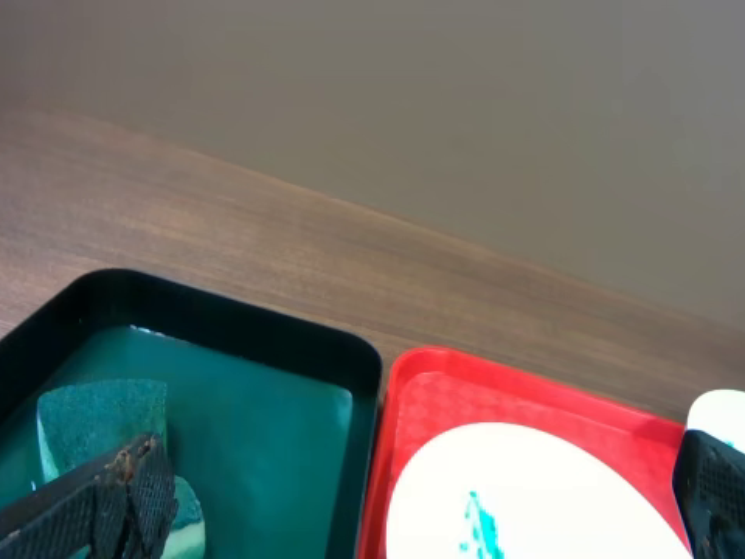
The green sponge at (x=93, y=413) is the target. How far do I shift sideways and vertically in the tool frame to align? left: 151mm, down: 84mm
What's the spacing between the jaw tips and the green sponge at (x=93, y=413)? 204mm
